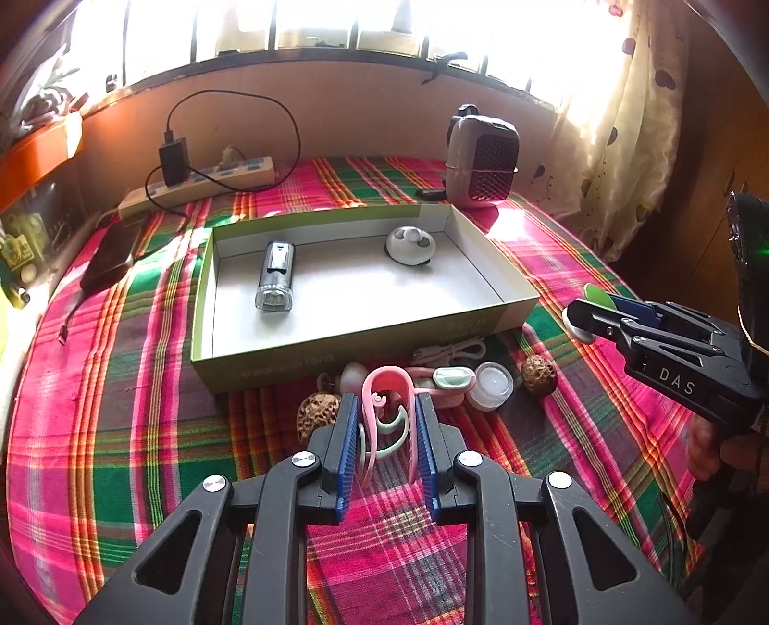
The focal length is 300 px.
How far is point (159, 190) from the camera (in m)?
0.307
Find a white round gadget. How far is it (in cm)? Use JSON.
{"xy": [411, 245], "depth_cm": 25.8}
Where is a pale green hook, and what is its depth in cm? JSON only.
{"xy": [391, 432], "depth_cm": 11.8}
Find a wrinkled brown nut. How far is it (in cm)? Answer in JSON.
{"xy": [315, 416], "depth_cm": 13.5}
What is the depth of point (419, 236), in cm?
26.1
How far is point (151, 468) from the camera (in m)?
0.118
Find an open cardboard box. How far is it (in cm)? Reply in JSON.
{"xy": [346, 350], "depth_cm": 16.7}
